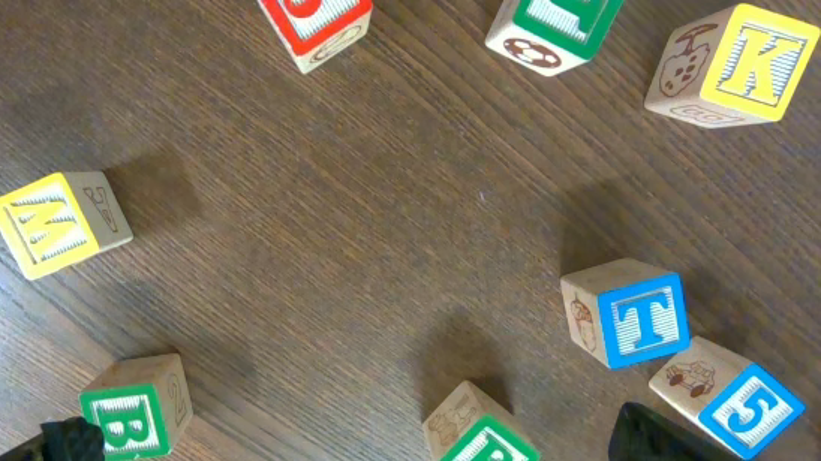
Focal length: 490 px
Input: Looking down the gripper's axis, how far ahead of the tips is the red-printed block located at x=319, y=24?
Output: 10.4 centimeters
Input: Does the blue-printed cube located at x=622, y=297 appear on the left or right relative to the tool tip?
Output: right
Input: For alignment with the green-faced block located at x=486, y=455, is a left correction of the hand required? (Y/N)
Output: N
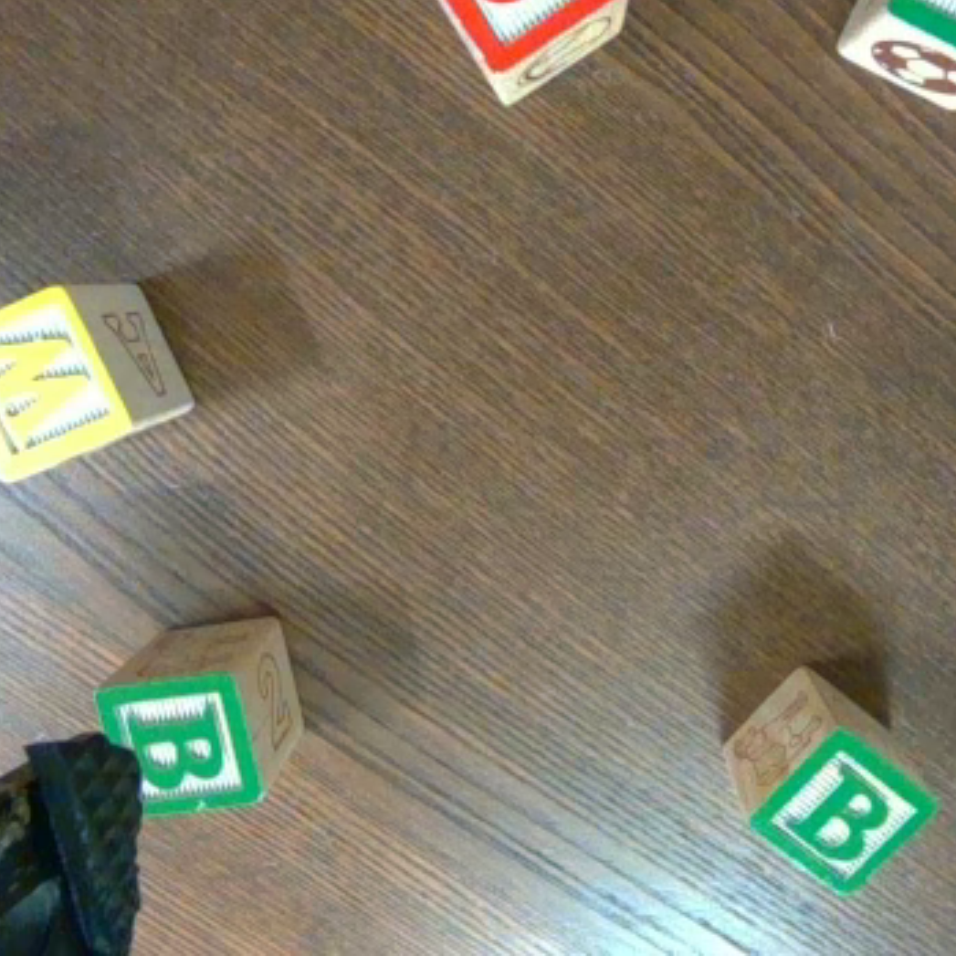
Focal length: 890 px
Input: Looking down the gripper's axis, how far ahead of the tips is the green-faced block located at x=839, y=806?
Output: 6.5 centimeters
Input: Does the cube located at x=61, y=371 appear on the left or right relative to the tool tip?
Output: left
Input: For alignment with the green-faced block located at x=839, y=806, is a left correction of the hand required? (Y/N)
Output: N
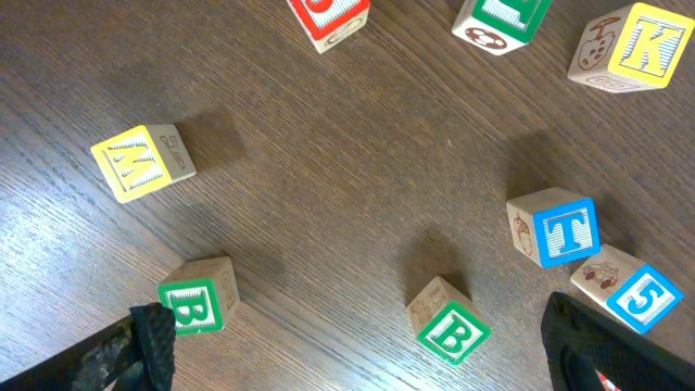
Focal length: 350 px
Input: Looking down the gripper's axis, how far ahead of the tips is the red-printed block located at x=331, y=17?
Output: 10.3 centimeters
Input: Does the green-faced block located at x=450, y=329 appear on the left or right relative to the tool tip?
Output: right
Input: For alignment with the cube located at x=143, y=159, is a left correction of the hand required? (Y/N)
Output: Y
